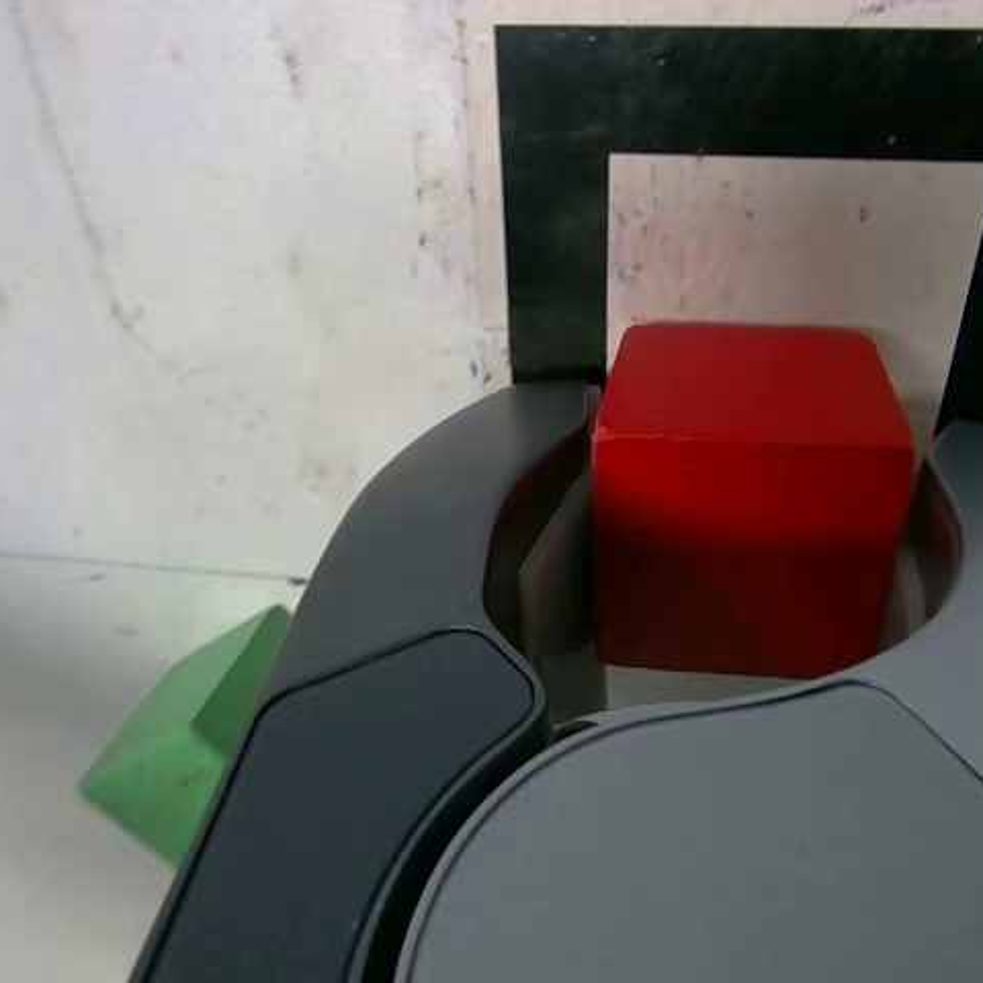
Q1. Suppose a straight sweep across the picture passes the red cube at (752, 451) and then the green block at (156, 779). Does it end on the left or right side?
A1. Left

Q2. Which sideways nudge to the red cube at (752, 451) is the risky one with the green block at (156, 779) nearby, left or right from the camera's view?
A2. Left

